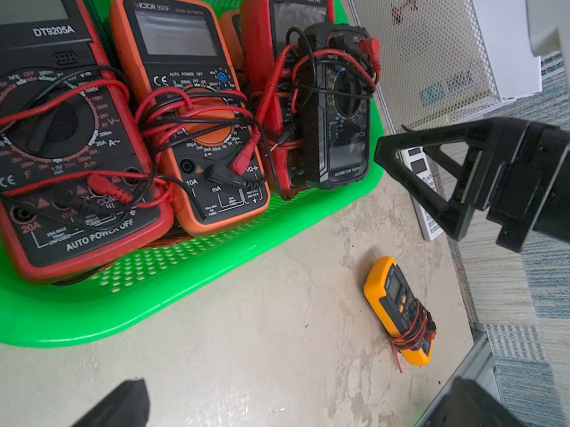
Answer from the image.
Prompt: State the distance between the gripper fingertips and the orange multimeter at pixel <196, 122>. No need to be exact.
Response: The gap is 0.18 m.

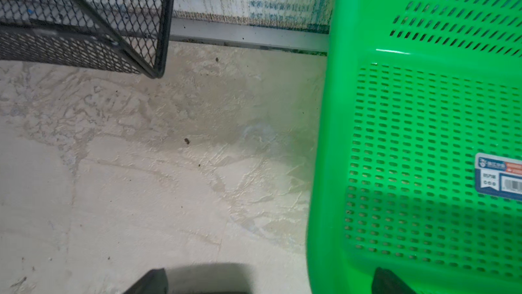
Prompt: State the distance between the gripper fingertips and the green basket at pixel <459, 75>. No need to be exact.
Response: The gap is 0.25 m.

